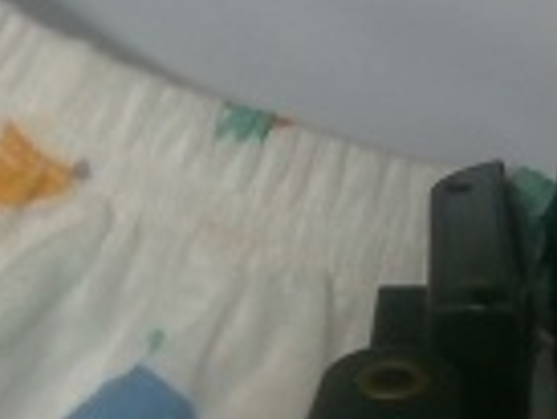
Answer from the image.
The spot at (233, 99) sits 16 cm from the camera.
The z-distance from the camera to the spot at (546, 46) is 16 cm.
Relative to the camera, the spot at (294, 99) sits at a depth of 16 cm.
